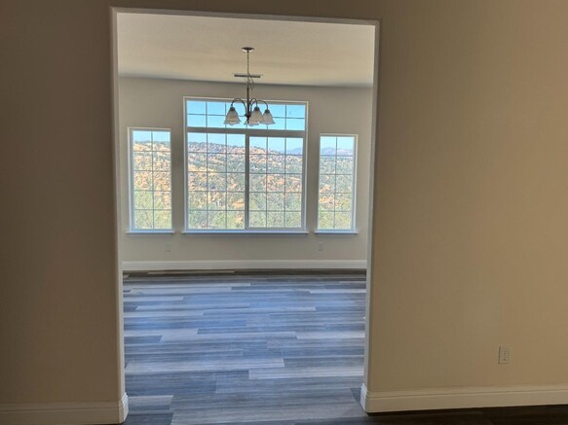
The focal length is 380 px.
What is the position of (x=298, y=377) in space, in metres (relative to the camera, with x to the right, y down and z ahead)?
(0.10, 1.14, 2.64)

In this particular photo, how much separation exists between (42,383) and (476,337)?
2.47 m

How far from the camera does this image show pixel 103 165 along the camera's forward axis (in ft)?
6.57

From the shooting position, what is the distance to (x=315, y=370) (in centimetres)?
275

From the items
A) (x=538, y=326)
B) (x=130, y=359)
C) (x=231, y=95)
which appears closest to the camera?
(x=538, y=326)

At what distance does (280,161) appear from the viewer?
561 centimetres

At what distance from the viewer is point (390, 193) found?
2132 mm

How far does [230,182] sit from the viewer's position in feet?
18.3

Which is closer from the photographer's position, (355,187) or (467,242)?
(467,242)

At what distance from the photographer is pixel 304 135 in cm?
557

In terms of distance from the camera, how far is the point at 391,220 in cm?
215

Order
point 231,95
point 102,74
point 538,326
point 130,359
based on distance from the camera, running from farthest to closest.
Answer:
point 231,95, point 130,359, point 538,326, point 102,74

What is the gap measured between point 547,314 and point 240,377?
6.49 feet

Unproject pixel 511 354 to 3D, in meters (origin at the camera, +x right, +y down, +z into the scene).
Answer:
(1.38, 0.86, 2.31)

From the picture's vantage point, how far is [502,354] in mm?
2301

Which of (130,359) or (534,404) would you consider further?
(130,359)

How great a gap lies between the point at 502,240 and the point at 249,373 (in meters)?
1.84

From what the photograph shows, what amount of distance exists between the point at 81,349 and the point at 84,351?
2 cm

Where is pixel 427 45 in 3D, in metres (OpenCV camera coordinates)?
(0.77, -0.90, 2.05)

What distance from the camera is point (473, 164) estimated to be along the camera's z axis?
2.15m

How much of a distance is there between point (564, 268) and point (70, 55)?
2.96 meters

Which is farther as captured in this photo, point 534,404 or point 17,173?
point 534,404

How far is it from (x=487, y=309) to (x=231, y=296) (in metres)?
2.81
